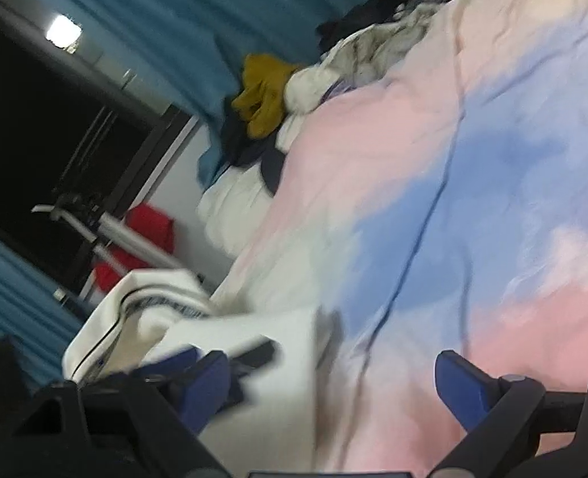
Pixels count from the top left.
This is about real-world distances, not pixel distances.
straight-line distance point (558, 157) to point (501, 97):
126 mm.
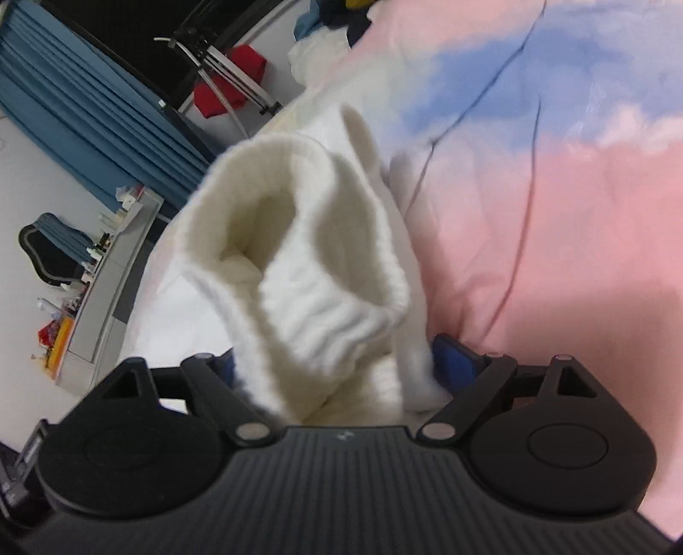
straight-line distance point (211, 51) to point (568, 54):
1334 mm.
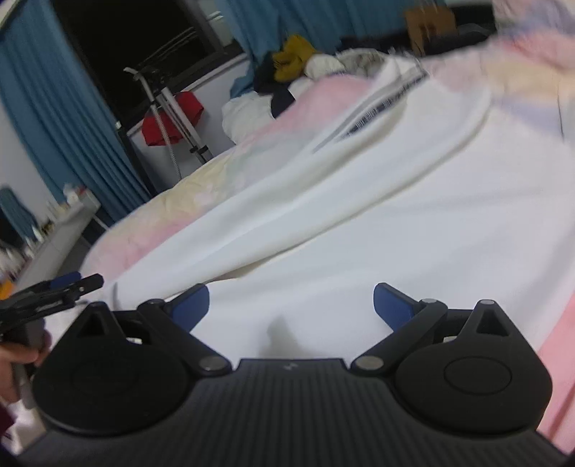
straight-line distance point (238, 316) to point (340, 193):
187 mm.
